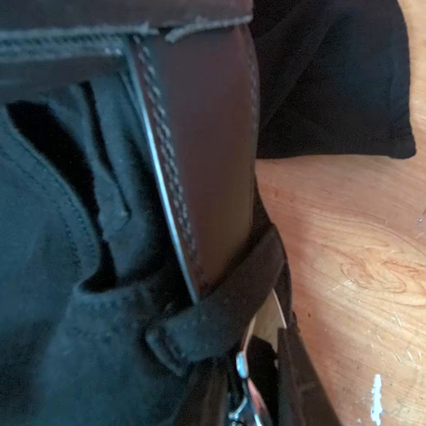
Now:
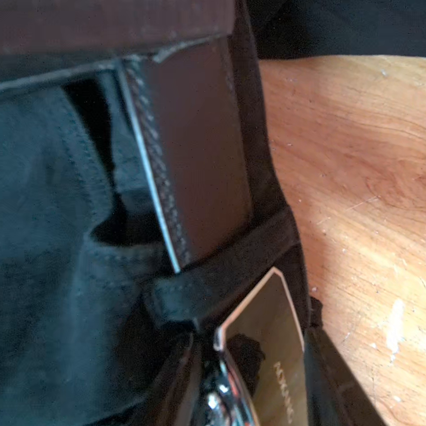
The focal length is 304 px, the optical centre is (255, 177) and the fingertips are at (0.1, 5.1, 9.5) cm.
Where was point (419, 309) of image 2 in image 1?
[396, 382]
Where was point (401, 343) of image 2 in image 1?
[383, 416]
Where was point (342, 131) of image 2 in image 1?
[317, 224]
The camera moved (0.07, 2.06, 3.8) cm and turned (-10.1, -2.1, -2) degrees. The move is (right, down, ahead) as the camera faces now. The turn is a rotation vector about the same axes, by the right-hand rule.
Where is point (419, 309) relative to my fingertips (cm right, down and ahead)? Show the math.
Same point in image 1: (396, 382)
Lens distortion: small
Corrected for the turn = (396, 382) rotated by (10.1, 2.1, 2) degrees = (390, 319)
Disparity in x = 390 - 419 = -29 px
Pixels from centre = 390 - 255 = 135 px
Depth = (focal length * move right - pixels from centre * move ahead) / disparity = (304 * 0.07 - 135 * 3.8) / (-29) = (21.28 - 513) / (-29) = -491.72 / (-29) = 17.0 cm
Right of the camera ~ 9.2 cm
Down from the camera ~ 6.9 cm
Offset = (right, down, depth) - fingertips = (9.2, 6.9, 17.0) - (0.1, 5.1, 9.5) = (9.1, 1.8, 7.5) cm
Between the fingers? no
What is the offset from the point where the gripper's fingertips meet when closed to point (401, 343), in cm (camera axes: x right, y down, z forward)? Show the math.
Same point in image 1: (383, 416)
Lens distortion: small, but non-square pixels can throw off triangulation
Depth by eye ~ 17.6 cm
Right of the camera ~ 8.5 cm
Down from the camera ~ 9.0 cm
Offset = (right, down, depth) - fingertips = (8.5, 9.0, 17.6) - (0.1, 5.1, 9.5) = (8.4, 3.9, 8.1) cm
Between the fingers? no
